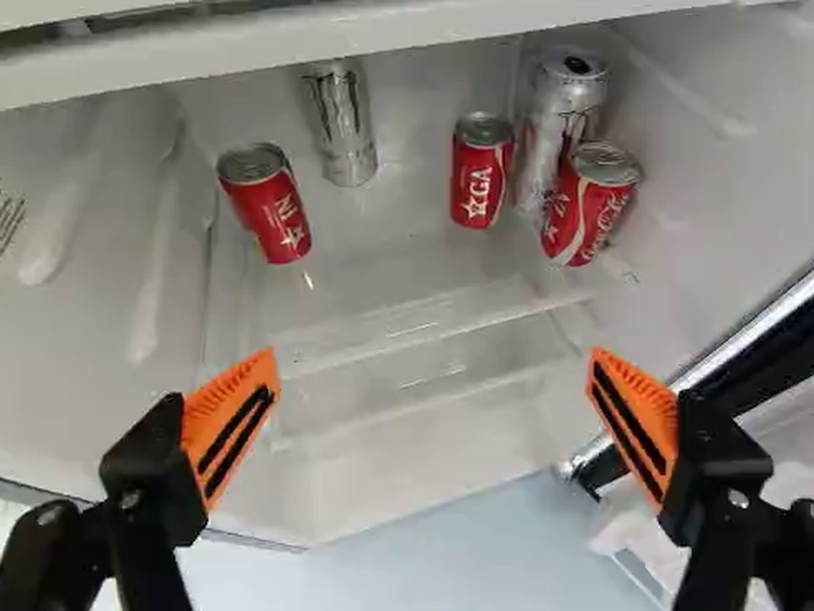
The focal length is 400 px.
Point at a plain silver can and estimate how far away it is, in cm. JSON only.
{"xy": [343, 126], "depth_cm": 39.4}
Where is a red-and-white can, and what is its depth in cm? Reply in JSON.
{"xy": [591, 206], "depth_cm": 32.2}
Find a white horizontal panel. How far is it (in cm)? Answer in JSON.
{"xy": [383, 33], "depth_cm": 15.7}
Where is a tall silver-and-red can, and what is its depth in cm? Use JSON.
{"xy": [561, 123], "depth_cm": 32.7}
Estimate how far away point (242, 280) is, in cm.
46.4
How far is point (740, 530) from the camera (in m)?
0.096
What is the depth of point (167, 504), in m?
0.110
